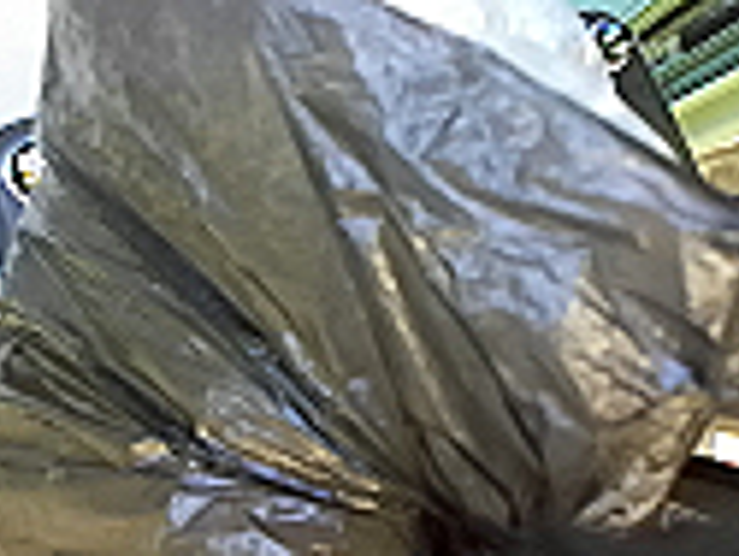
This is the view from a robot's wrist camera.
| the spot at (416, 393) z distance from camera | 14 centimetres. |
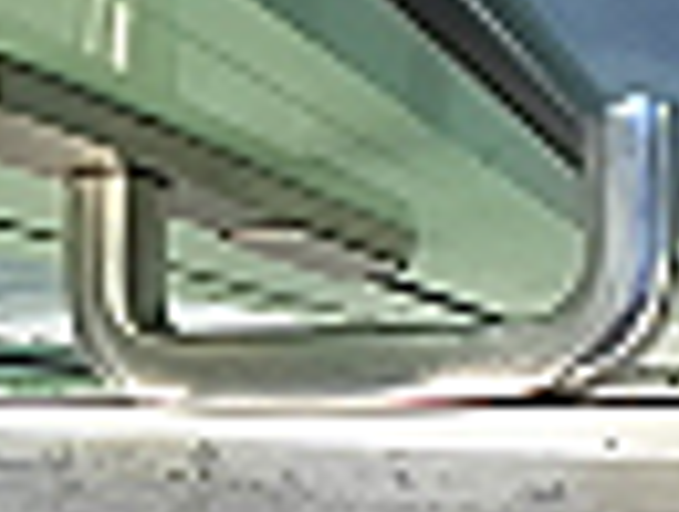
| the spot at (485, 464) z distance from camera | 122 centimetres. |
